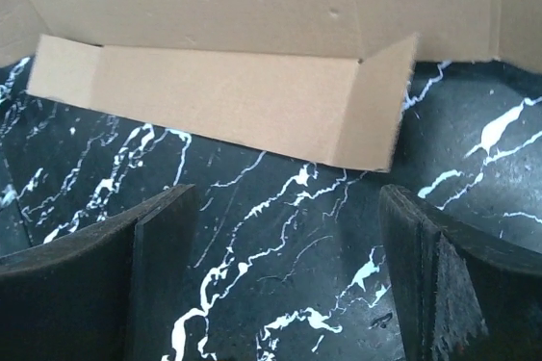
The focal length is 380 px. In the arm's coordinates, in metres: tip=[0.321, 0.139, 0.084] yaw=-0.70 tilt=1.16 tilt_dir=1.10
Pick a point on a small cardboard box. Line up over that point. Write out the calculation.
Small cardboard box: pixel (268, 7)
Going straight down, the gripper lands at: (347, 205)
Gap right in the image ≈ -0.034 m
Gap up in the image ≈ 0.115 m
Image right, in the arm's axes = (cos(yaw), sin(yaw)) = (cos(-0.70), sin(-0.70)) = (0.765, -0.644)
Image up, in the arm's axes = (-sin(yaw), cos(yaw)) = (0.644, 0.765)
Move = gap right * image right + gap up * image up = -0.034 * (0.765, -0.644) + 0.115 * (0.644, 0.765) = (0.048, 0.110) m
New position = tip + move = (0.321, 0.139) + (0.048, 0.110) = (0.369, 0.249) m
Length of the move = sqrt(0.048^2 + 0.110^2) = 0.120 m
Lined up before moving (within 0.02 m)? 0.120 >= 0.02, so no
